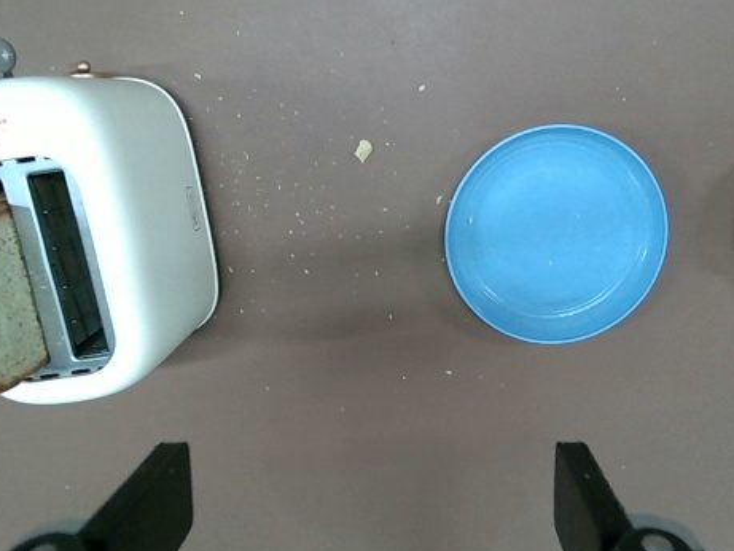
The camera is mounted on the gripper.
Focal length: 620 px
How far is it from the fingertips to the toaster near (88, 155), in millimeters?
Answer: 321 millimeters.
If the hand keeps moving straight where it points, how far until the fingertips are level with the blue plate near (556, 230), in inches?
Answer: 16 inches.
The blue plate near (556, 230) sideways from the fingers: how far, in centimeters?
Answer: 14 centimeters right.
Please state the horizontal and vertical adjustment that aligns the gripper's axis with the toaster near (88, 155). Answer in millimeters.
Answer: 199 millimeters left, then 84 millimeters up.
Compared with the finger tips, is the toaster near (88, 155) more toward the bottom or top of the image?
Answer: Top.
